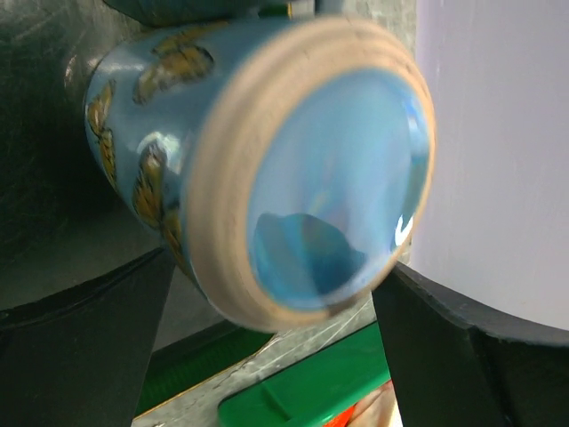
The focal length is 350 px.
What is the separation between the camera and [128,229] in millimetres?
175

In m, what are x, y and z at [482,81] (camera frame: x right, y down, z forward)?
(0.140, -0.094, 0.242)

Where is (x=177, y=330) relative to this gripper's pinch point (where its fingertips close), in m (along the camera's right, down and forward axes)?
(-0.060, 0.054, 0.066)

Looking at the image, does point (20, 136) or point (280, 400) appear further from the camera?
point (280, 400)

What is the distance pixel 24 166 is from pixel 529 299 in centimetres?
35.8

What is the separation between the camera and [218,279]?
76 mm

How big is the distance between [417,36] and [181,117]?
9.62 inches

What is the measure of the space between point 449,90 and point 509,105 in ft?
0.15

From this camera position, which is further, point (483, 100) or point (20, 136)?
point (483, 100)

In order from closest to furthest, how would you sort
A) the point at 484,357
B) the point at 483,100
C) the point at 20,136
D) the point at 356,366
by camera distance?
the point at 484,357 < the point at 20,136 < the point at 483,100 < the point at 356,366

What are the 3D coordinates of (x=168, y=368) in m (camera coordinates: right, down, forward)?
(-0.072, 0.096, 0.218)

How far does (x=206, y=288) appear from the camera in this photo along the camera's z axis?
0.08m

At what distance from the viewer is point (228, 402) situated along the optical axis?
0.27 meters

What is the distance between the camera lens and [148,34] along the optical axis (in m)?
0.13

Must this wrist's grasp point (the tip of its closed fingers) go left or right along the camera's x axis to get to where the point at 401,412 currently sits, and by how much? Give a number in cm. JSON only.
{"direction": "right", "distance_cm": 4.3}

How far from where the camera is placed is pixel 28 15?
12.5cm

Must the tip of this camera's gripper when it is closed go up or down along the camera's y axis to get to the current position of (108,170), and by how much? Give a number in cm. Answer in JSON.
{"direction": "up", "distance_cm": 3.3}

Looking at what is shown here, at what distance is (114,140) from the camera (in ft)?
0.35

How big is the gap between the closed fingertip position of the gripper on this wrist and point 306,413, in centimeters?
16.5

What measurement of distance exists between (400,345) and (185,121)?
3.58 inches

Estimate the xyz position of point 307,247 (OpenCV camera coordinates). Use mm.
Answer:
(6, 8, 85)

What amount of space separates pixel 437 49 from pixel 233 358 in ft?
0.87

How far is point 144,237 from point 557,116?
258mm

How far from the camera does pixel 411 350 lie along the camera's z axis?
0.10 meters

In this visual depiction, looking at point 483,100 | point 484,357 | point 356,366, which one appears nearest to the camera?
point 484,357

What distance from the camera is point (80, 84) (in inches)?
5.59

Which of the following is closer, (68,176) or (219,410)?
(68,176)
